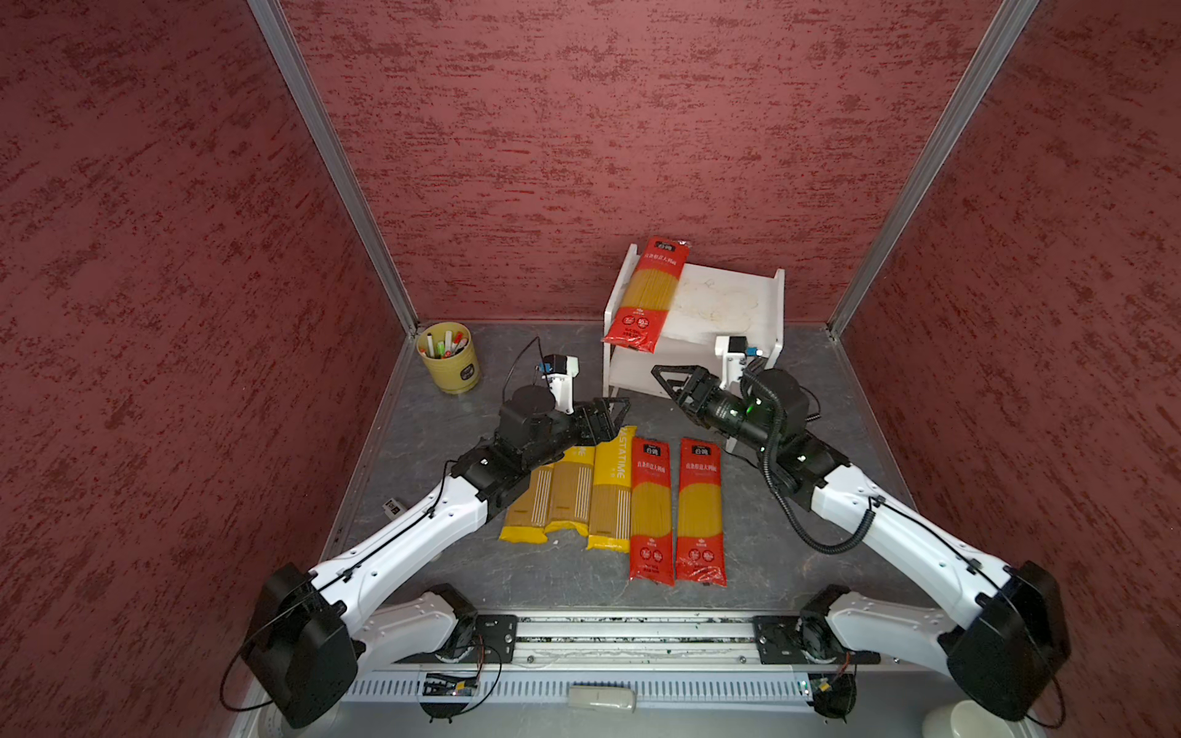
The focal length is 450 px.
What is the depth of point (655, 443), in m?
0.98
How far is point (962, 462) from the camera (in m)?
0.84
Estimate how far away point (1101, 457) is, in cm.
60.5
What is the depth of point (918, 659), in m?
0.52
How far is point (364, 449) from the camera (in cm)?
104.1
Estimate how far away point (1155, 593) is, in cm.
54.7
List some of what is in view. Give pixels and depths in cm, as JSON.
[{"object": "yellow pen holder cup", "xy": [446, 347], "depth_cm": 102.7}, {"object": "white cable duct", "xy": [476, 692], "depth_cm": 71.1}]
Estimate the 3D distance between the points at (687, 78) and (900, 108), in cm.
41.3
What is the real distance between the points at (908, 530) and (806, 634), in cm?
30.8
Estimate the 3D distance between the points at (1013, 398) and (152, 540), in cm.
126.0
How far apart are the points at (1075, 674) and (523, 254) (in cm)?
121.0
